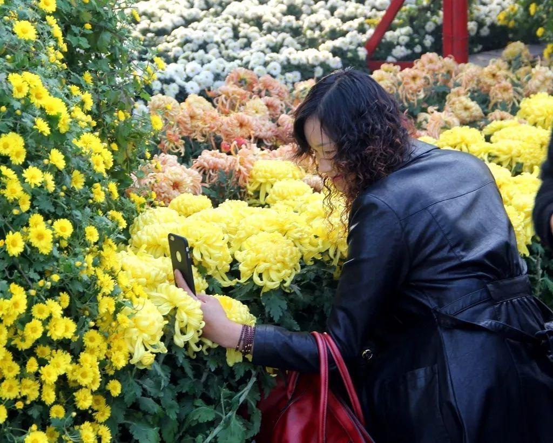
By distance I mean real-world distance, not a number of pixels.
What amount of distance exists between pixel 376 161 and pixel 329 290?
0.49m

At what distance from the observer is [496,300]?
6.29ft

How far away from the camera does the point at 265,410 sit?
2.00 m

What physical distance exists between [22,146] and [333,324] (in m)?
0.92

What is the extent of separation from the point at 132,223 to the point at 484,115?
2680 mm

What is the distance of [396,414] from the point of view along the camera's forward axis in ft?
6.21

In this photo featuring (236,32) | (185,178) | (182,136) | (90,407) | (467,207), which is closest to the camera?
(90,407)

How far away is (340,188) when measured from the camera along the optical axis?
2092mm

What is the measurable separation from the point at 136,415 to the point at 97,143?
0.67m

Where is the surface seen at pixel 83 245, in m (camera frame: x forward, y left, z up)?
(1.58, 0.44, -0.05)

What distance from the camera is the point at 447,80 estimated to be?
15.1 feet

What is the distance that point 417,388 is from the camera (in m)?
1.86

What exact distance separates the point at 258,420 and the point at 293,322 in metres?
0.32

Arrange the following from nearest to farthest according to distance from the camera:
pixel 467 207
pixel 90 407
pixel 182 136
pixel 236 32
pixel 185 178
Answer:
1. pixel 90 407
2. pixel 467 207
3. pixel 185 178
4. pixel 182 136
5. pixel 236 32

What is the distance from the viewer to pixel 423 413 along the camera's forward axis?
6.02 feet

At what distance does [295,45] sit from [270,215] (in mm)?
4072

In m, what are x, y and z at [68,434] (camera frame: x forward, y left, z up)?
(1.52, 0.45, -0.46)

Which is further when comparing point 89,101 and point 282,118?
point 282,118

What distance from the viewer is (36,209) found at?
4.67 ft

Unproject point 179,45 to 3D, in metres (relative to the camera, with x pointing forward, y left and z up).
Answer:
(5.65, 0.79, 1.43)

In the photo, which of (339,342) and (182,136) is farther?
(182,136)

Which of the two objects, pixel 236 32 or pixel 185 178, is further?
pixel 236 32

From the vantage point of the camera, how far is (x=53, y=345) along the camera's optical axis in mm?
1515
